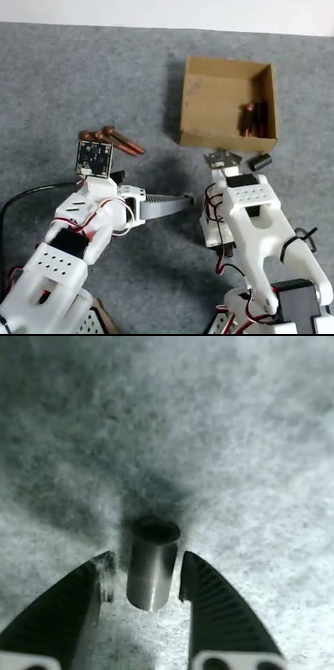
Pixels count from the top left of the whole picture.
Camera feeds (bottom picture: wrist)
- the sleeve at (x=152, y=566) longest visible dimension: 3.5cm
- width of the sleeve at (x=152, y=566) in scene: 1.5cm
- estimated depth of the sleeve at (x=152, y=566): 10.8cm
